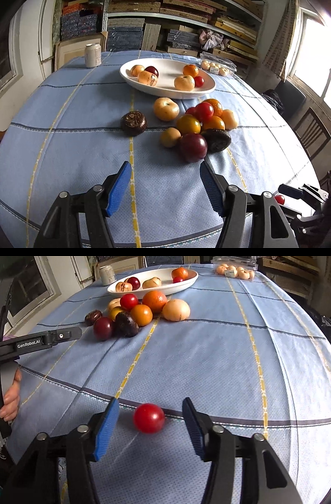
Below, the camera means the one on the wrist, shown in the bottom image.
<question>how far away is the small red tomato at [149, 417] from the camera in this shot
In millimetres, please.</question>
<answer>Approximately 108 millimetres</answer>
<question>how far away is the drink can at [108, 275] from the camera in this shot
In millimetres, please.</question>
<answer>Approximately 517 millimetres</answer>
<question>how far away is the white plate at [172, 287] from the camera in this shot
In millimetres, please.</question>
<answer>Approximately 273 millimetres</answer>
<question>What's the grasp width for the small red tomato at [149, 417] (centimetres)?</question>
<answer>Approximately 2.6 centimetres</answer>
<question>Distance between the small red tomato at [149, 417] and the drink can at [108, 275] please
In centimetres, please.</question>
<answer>Approximately 61.4 centimetres</answer>
